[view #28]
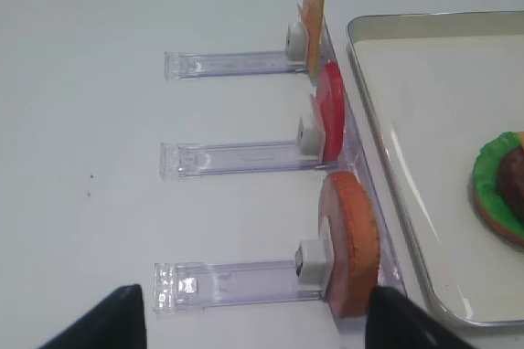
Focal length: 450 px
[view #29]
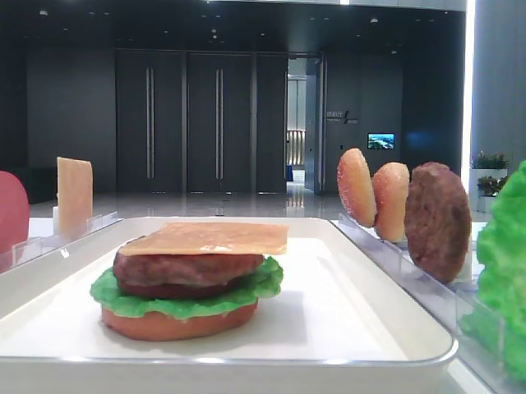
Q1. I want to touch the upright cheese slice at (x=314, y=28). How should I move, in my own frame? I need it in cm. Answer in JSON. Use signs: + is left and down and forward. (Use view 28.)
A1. {"left_cm": -6.4, "down_cm": -6.4, "forward_cm": 37.1}

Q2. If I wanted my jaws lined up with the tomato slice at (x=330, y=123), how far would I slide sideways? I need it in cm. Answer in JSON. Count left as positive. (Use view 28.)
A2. {"left_cm": -6.7}

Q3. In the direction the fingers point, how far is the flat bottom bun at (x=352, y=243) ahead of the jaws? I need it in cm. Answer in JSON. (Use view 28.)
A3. {"result_cm": 12.4}

